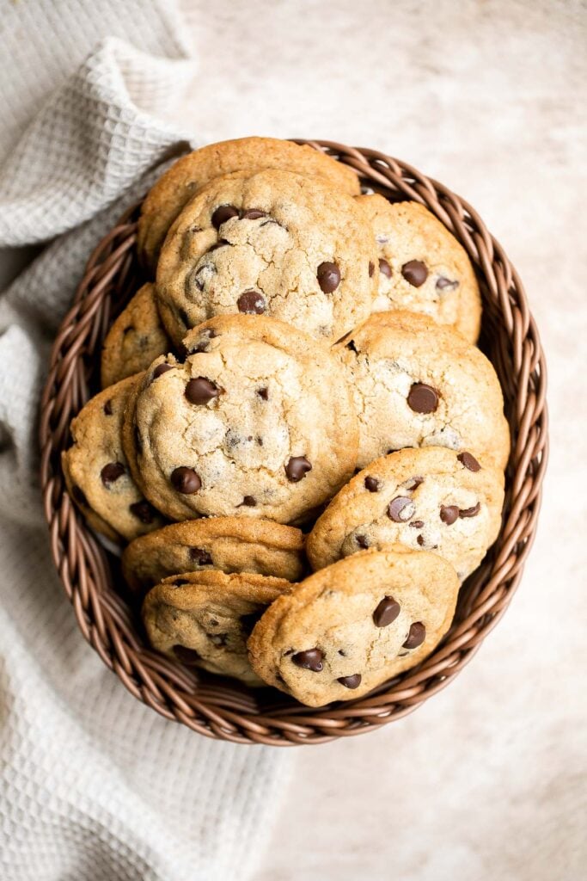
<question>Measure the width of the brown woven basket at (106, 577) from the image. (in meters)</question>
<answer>0.207 metres</answer>
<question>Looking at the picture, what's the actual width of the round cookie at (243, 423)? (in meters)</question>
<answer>0.081 metres</answer>
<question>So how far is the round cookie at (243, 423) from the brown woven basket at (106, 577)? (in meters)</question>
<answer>0.101 metres</answer>
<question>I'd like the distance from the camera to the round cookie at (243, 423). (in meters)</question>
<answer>0.470 metres</answer>
